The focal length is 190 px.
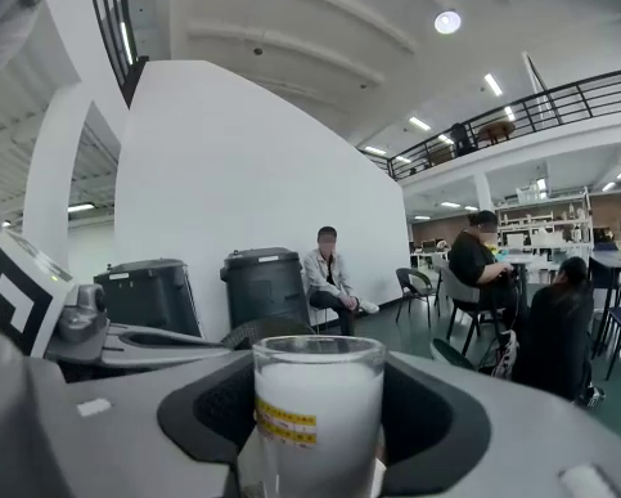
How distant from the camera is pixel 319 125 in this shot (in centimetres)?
226.2

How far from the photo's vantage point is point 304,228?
80.92 inches

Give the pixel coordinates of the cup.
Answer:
(316, 434)

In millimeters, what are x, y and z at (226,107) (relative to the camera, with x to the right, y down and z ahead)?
(-907, -1512, 1746)

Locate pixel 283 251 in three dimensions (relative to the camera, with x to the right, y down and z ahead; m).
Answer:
(-0.184, 0.017, 1.309)

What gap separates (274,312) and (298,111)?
2326 millimetres

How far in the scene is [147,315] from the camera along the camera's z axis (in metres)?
0.859

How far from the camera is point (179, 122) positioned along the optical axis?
1.529 meters

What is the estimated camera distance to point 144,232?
4.534 feet

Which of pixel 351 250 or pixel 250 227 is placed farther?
pixel 351 250

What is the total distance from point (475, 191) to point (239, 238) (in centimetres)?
607.6

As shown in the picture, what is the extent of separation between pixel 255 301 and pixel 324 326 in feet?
3.937

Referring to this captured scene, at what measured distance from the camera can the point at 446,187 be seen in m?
3.976

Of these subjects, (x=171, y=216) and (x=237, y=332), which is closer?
(x=237, y=332)

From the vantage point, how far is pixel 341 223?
228.6cm

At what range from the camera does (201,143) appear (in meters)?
1.625

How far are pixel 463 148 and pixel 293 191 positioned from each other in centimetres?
394.8

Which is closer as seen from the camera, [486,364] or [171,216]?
[486,364]
